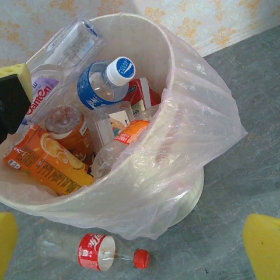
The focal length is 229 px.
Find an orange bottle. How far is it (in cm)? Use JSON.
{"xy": [48, 160], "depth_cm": 29.5}
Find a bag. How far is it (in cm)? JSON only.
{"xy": [197, 122], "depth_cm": 20.7}
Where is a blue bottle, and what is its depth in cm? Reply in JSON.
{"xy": [98, 84], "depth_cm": 29.7}
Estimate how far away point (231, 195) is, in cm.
41.4
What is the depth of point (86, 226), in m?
0.242
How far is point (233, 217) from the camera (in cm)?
39.6
